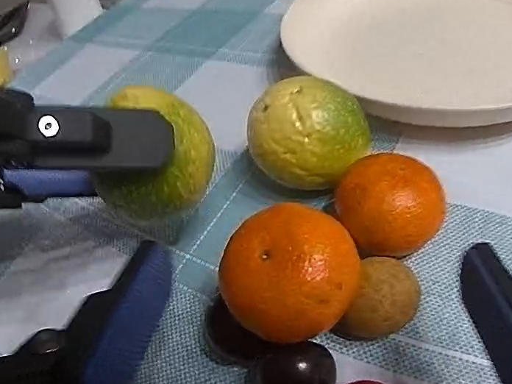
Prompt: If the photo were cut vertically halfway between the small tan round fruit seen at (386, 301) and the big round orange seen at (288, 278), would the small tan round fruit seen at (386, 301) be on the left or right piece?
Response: Right

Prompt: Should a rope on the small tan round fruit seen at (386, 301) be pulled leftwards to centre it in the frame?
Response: Yes

